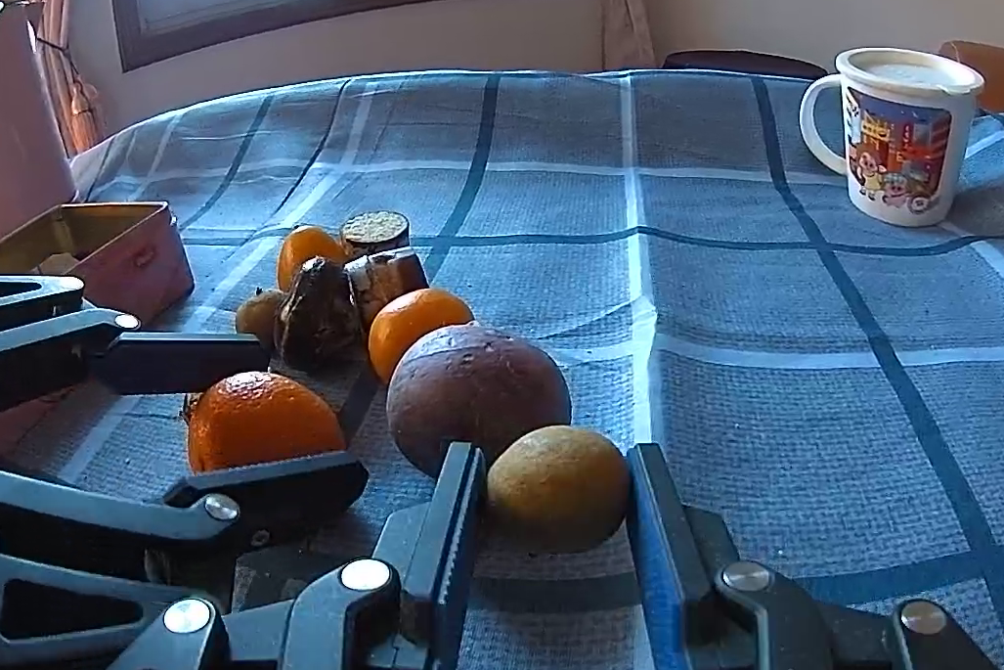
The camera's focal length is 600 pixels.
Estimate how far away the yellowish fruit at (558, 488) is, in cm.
11.2
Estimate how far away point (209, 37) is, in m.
1.084
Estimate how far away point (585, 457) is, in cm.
10.7
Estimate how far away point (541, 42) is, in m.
2.017
